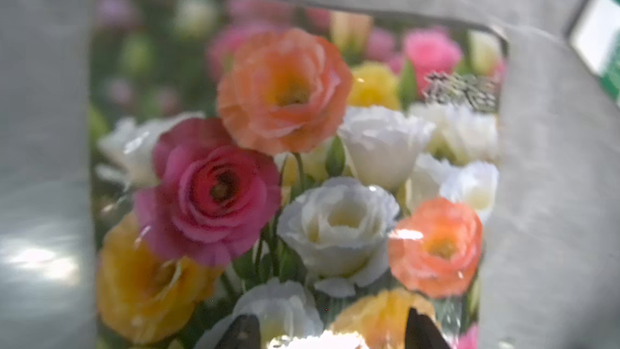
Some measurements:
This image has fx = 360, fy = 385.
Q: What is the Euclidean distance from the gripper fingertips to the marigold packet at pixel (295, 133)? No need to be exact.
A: 2 in.
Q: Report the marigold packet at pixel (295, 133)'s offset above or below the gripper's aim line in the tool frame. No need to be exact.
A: 2 in up.
